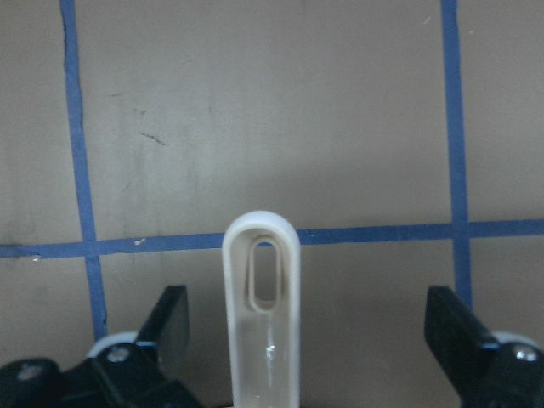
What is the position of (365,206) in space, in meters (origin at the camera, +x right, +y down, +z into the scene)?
(0.054, 0.002, 0.238)

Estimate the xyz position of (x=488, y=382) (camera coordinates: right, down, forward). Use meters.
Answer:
(0.050, 0.043, 0.093)

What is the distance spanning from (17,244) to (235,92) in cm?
17.8

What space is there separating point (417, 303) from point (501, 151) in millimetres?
102

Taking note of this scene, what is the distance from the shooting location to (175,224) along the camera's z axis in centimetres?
25.0

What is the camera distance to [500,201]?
230 mm

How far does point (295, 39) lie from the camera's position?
0.24m

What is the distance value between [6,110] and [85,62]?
64mm

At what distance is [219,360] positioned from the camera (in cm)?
24.8

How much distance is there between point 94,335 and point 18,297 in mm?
59

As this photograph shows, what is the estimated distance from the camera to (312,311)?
24.2 centimetres

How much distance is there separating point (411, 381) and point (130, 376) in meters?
0.20

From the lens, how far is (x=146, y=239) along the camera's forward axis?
0.829 ft

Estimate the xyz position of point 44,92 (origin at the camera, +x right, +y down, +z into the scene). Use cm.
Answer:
(-15.3, -7.3, 25.9)

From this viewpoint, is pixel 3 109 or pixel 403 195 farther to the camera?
pixel 3 109

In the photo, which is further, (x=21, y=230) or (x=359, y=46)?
(x=21, y=230)

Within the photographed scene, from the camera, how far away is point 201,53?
24.8 cm

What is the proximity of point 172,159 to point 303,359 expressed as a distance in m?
0.15

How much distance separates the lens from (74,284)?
10.18 inches

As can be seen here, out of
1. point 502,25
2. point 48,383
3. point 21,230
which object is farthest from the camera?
point 21,230

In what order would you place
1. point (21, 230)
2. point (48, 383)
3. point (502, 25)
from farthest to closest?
1. point (21, 230)
2. point (502, 25)
3. point (48, 383)

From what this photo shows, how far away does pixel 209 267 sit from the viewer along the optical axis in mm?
248
